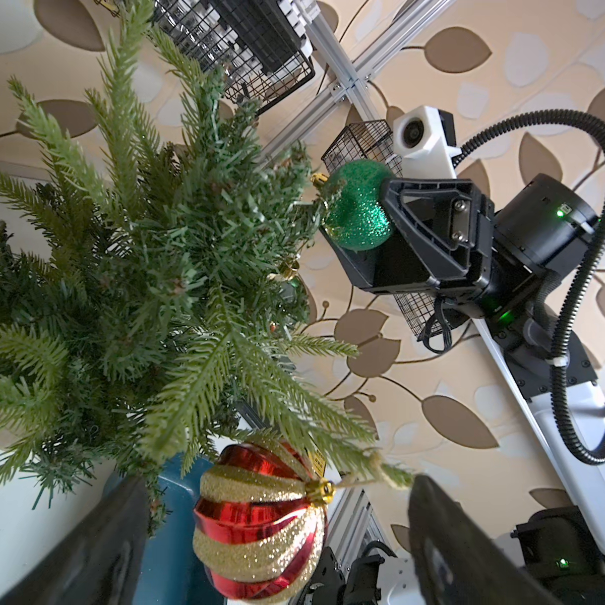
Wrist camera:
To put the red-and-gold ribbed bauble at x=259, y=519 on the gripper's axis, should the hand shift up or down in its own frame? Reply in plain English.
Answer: In the gripper's own frame, the vertical direction toward the red-and-gold ribbed bauble at x=259, y=519 is down.
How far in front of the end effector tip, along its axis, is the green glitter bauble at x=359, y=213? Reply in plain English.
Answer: Projected onto the approach axis, the distance from the fingertips to the green glitter bauble at x=359, y=213 comes to 6.9 in.
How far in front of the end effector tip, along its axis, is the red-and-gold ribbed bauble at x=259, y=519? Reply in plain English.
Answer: Projected onto the approach axis, the distance from the fingertips to the red-and-gold ribbed bauble at x=259, y=519 comes to 1.4 in.
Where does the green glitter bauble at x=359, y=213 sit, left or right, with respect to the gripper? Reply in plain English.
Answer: Relative to the end effector, the green glitter bauble at x=359, y=213 falls on the right.
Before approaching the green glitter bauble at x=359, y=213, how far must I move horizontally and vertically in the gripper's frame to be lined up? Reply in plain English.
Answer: The alignment correction needed for the green glitter bauble at x=359, y=213 in the end effector's frame is 2.2 in right and 1.3 in up.
